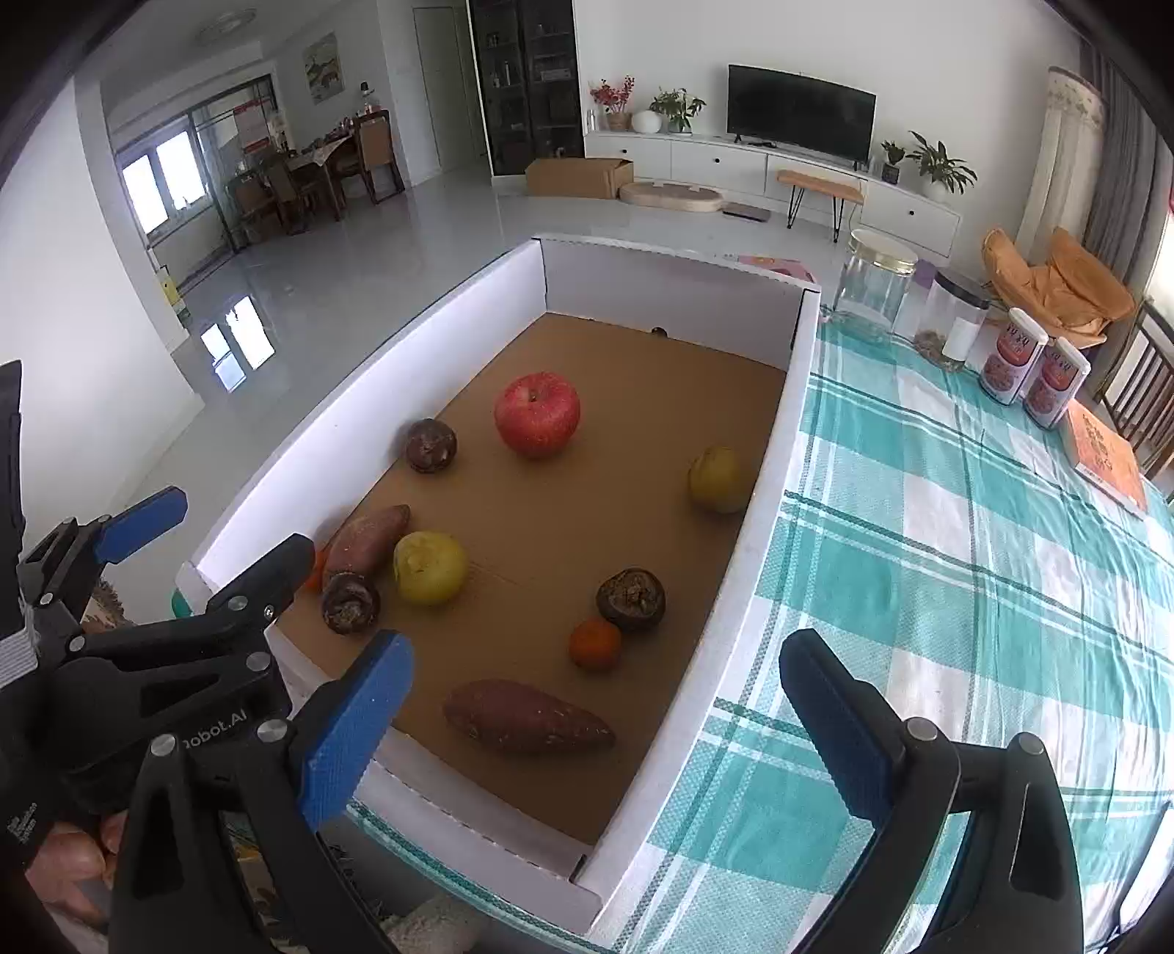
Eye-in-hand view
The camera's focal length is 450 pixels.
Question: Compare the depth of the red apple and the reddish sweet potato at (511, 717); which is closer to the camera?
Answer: reddish sweet potato

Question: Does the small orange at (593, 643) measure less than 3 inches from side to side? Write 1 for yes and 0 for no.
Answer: 1

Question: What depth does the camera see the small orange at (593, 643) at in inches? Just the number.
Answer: 9.7

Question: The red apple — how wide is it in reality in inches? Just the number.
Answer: 2.5

